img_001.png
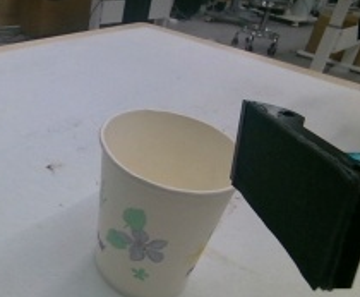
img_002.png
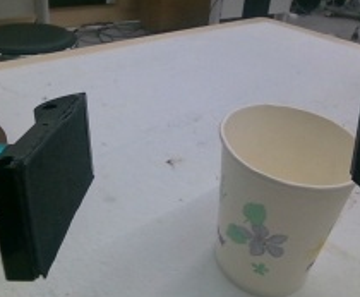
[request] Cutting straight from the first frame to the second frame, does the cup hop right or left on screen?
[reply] Right.
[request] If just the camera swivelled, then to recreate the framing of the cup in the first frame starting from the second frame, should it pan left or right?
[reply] Right.
